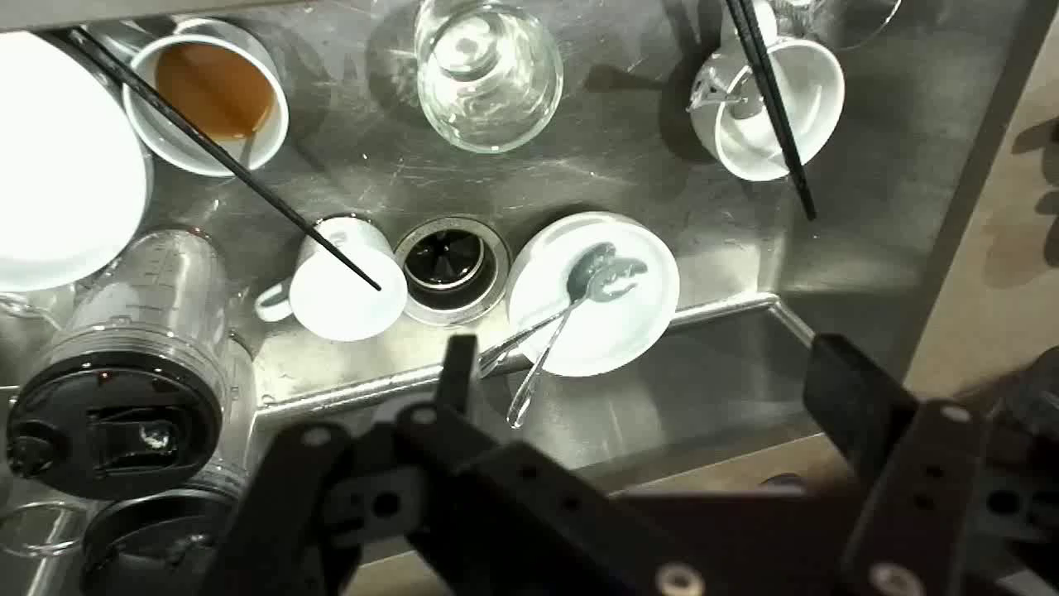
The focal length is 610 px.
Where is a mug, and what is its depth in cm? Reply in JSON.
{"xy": [352, 314], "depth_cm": 53.7}
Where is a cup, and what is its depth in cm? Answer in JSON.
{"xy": [186, 156], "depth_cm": 43.9}
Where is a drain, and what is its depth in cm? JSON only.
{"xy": [448, 265], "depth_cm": 63.4}
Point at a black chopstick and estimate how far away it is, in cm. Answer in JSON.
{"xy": [222, 156], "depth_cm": 42.9}
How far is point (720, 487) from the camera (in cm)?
54.7
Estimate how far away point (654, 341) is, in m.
0.639
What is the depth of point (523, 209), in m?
0.604
